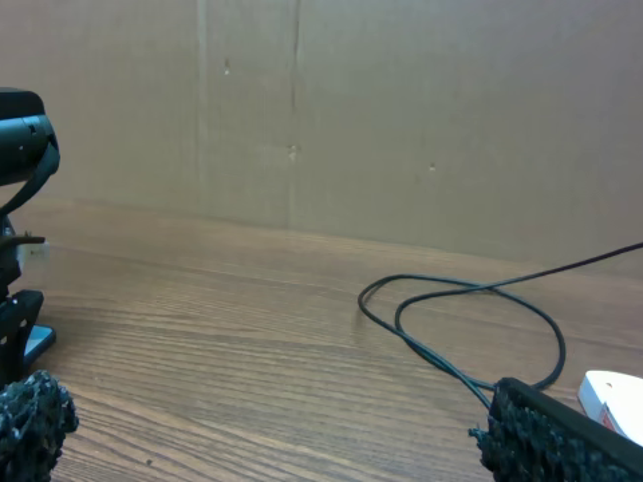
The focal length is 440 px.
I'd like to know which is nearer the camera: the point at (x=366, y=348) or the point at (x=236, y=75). The point at (x=366, y=348).
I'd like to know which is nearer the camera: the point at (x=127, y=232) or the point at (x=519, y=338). The point at (x=519, y=338).
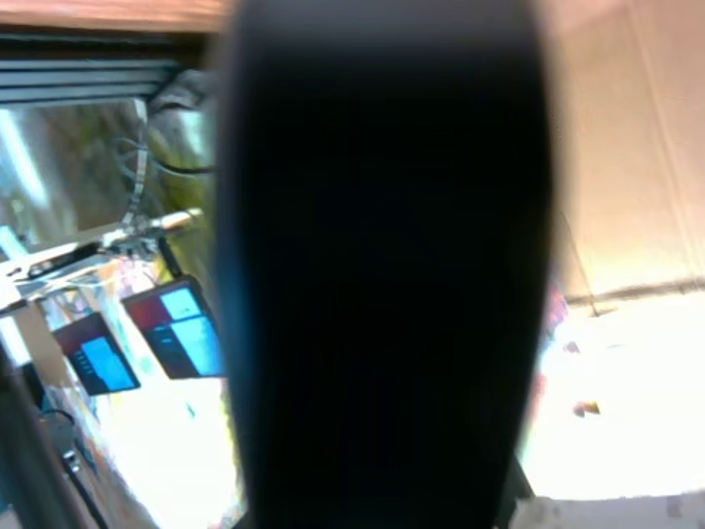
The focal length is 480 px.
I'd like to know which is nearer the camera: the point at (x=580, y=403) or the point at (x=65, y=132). The point at (x=580, y=403).
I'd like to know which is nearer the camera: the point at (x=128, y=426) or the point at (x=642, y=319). The point at (x=642, y=319).
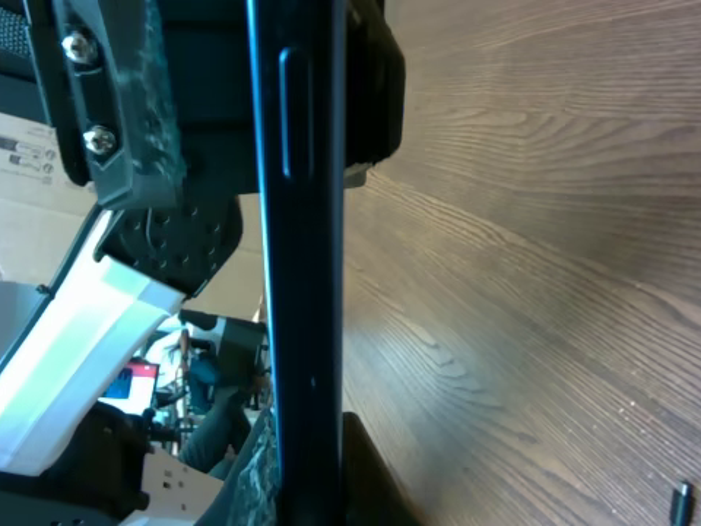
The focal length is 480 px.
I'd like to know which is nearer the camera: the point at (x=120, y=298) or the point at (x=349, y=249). The point at (x=120, y=298).
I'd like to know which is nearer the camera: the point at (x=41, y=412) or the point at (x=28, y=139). The point at (x=41, y=412).
